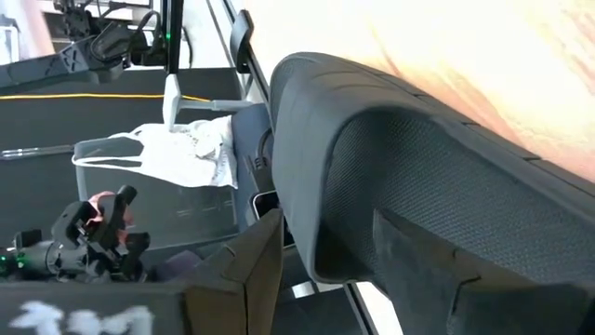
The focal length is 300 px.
Q1. The point at (441, 38) is how far from the camera (feet)?
A1. ~0.4 ft

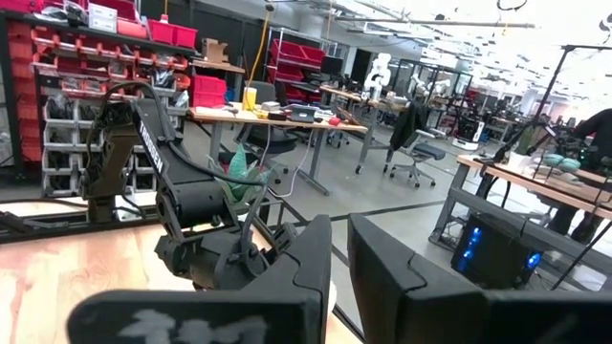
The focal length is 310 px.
Q2. The point at (249, 191) is how far from the camera (feet)?
A2. ~2.4 ft

